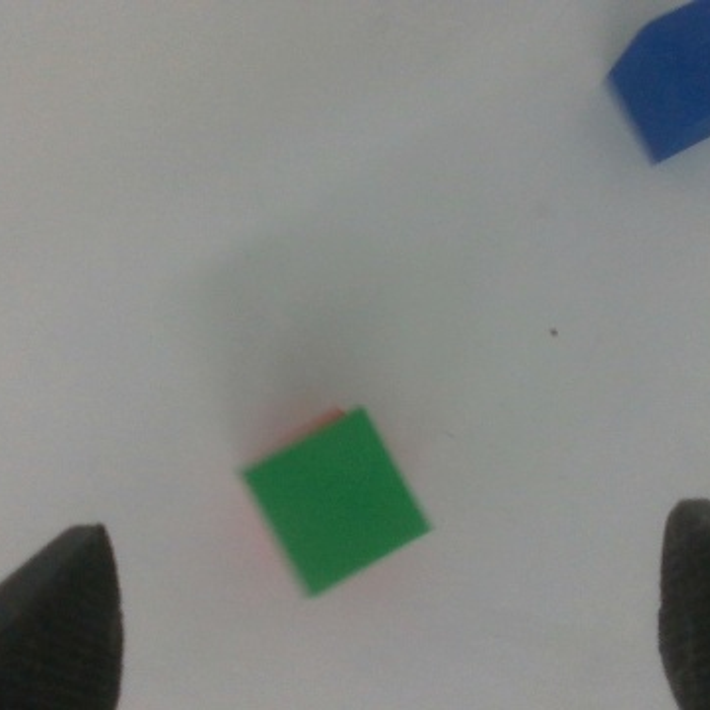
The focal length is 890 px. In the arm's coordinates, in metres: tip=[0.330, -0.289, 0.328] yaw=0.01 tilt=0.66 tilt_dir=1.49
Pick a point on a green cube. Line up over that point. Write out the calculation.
Green cube: pixel (344, 515)
Going straight down, the gripper lands at: (348, 601)
Error right in the picture ≈ -0.004 m
Error up in the picture ≈ 0.026 m
Picture right, in the arm's axes = (cos(yaw), sin(yaw)) = (cos(0.01), sin(0.01)) = (1.000, 0.010)
Picture up, in the arm's axes = (-sin(yaw), cos(yaw)) = (-0.010, 1.000)
Move = error right * picture right + error up * picture up = -0.004 * (1.000, 0.010) + 0.026 * (-0.010, 1.000) = (-0.004, 0.026) m
New position = tip + move = (0.330, -0.289) + (-0.004, 0.026) = (0.326, -0.263) m
Distance to move = sqrt((-0.004)^2 + 0.026^2) = 0.026 m
Lined up to begin with (within 0.02 m)? 0.026 >= 0.02, so no
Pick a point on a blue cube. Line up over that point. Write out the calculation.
Blue cube: pixel (695, 71)
Going straight down, the gripper lands at: (348, 601)
Error right in the picture ≈ 0.162 m
Error up in the picture ≈ 0.226 m
Picture right, in the arm's axes = (cos(yaw), sin(yaw)) = (cos(0.01), sin(0.01)) = (1.000, 0.010)
Picture up, in the arm's axes = (-sin(yaw), cos(yaw)) = (-0.010, 1.000)
Move = error right * picture right + error up * picture up = 0.162 * (1.000, 0.010) + 0.226 * (-0.010, 1.000) = (0.160, 0.228) m
New position = tip + move = (0.330, -0.289) + (0.160, 0.228) = (0.490, -0.061) m
Distance to move = sqrt(0.160^2 + 0.228^2) = 0.279 m
Lined up to begin with (within 0.02 m)? 0.279 >= 0.02, so no
